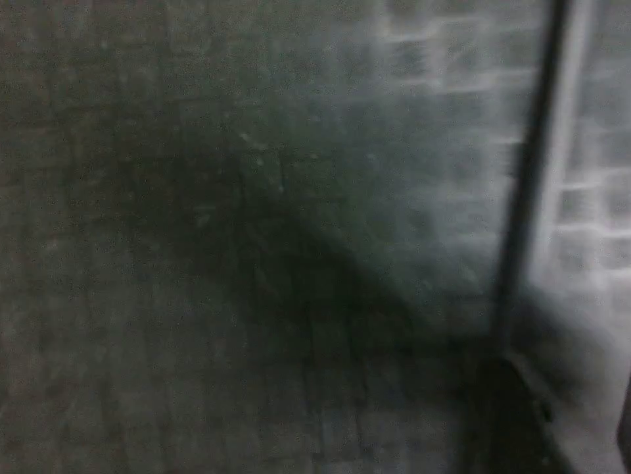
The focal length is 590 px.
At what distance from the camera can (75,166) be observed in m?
0.121

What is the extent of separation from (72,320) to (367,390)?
6.2 cm

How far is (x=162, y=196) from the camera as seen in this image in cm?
12.1

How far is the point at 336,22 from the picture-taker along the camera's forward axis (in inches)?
4.63

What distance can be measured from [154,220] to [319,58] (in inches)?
1.81

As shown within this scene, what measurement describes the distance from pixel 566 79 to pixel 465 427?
0.074 metres

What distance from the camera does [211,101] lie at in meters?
0.120

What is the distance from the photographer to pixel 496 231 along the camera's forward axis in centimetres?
12.1

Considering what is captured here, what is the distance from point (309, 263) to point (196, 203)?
26mm

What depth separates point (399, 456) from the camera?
12.5cm

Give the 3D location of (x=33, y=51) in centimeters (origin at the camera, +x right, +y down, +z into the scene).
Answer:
(-5.4, -3.6, 11.9)

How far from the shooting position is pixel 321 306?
4.83 inches

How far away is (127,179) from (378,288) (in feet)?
0.179

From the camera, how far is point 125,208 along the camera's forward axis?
121 mm

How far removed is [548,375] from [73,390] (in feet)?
0.322

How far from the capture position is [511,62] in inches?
4.64

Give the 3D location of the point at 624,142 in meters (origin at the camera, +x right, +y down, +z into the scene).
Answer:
(0.063, -0.019, 0.119)

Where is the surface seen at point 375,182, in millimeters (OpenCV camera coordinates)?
(12, -11, 123)
